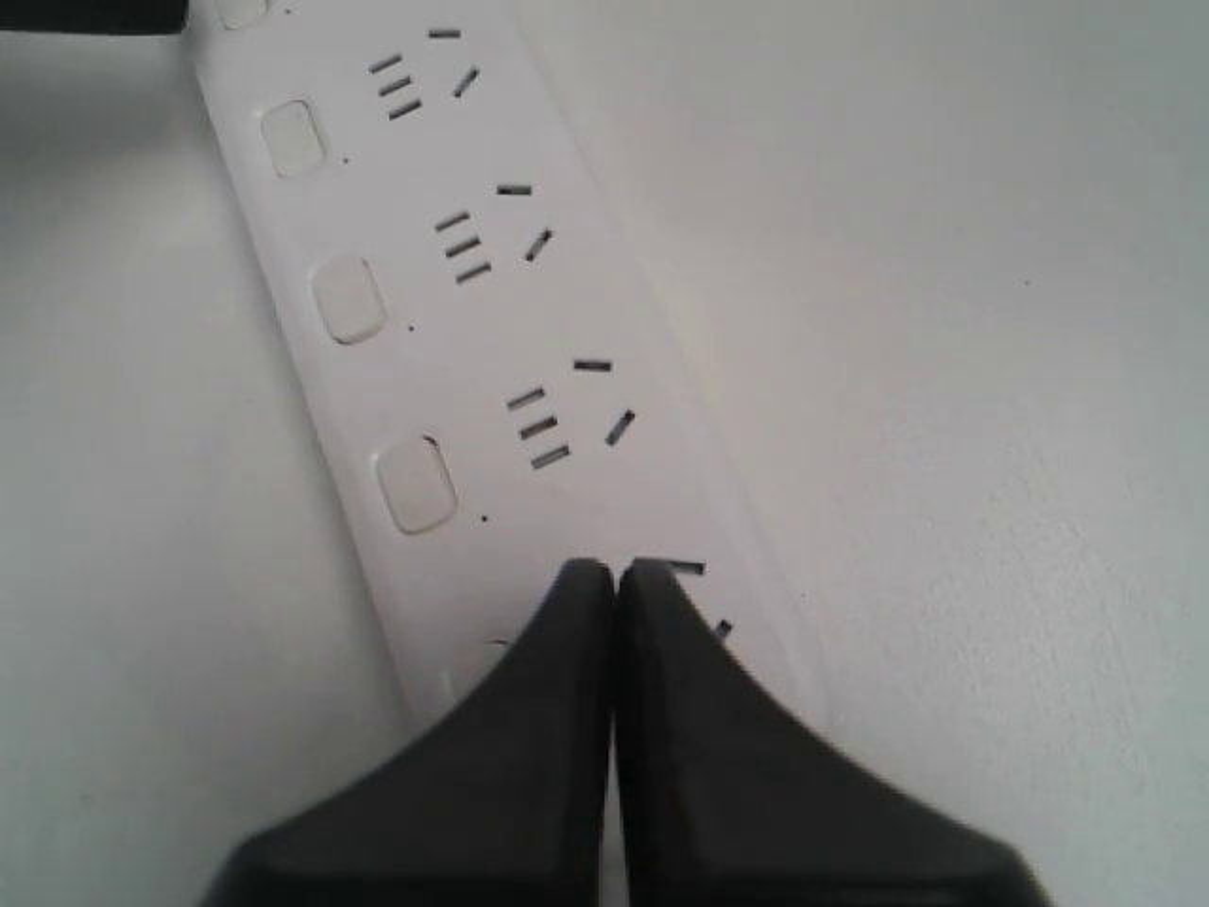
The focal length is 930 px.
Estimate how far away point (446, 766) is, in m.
0.07
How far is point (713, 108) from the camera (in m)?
0.22
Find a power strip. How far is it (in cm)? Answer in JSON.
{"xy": [505, 407], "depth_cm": 18.0}
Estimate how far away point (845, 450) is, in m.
0.20
